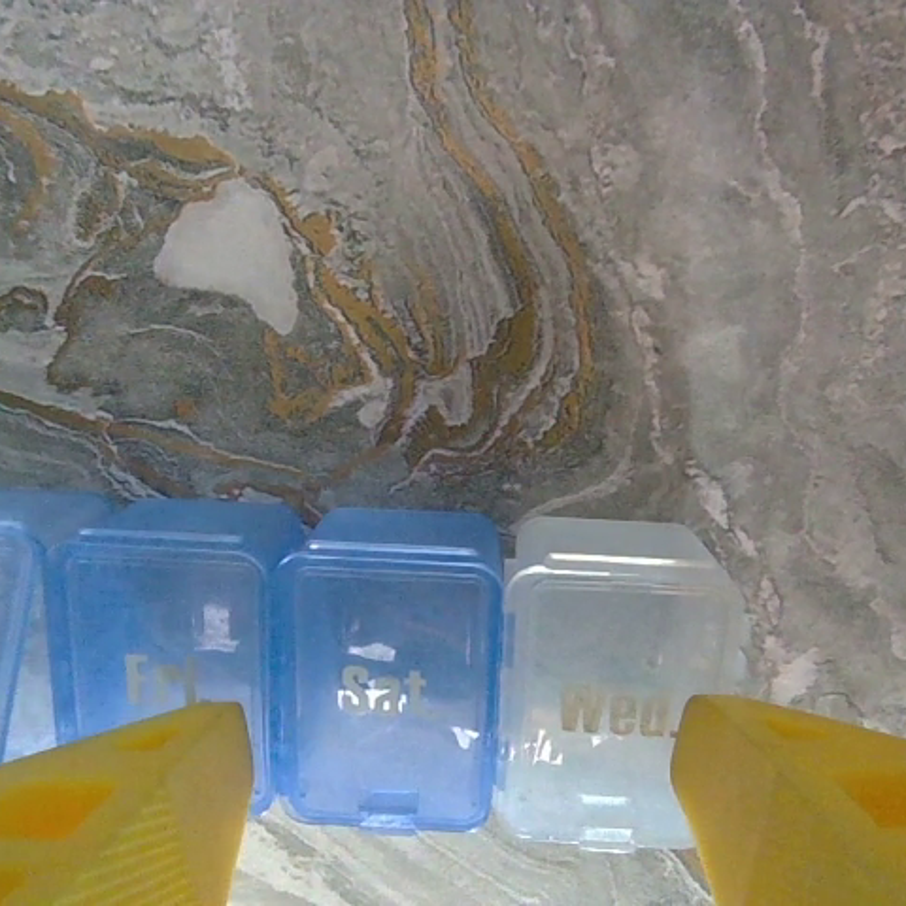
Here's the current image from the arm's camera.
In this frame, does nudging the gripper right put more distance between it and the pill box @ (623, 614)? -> No.
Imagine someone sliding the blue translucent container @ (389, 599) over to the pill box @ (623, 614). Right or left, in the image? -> Right.
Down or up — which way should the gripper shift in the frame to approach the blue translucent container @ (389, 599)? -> Up.
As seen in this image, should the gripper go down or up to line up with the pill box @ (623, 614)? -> Up.
